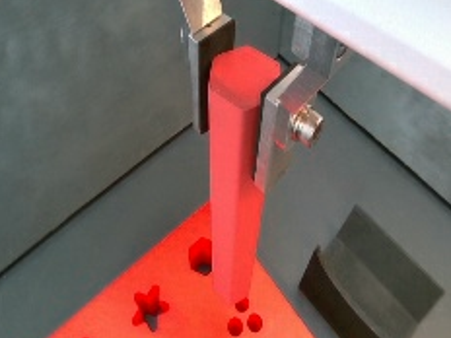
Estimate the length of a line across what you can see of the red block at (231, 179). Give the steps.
Actual size ≈ 14.8 cm
Endpoints: (218, 292), (248, 47)
Size in the image = sqrt((248 - 218)^2 + (292 - 47)^2) = 247 px
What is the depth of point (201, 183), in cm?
43.8
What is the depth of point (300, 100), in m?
0.112
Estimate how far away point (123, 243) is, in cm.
39.5
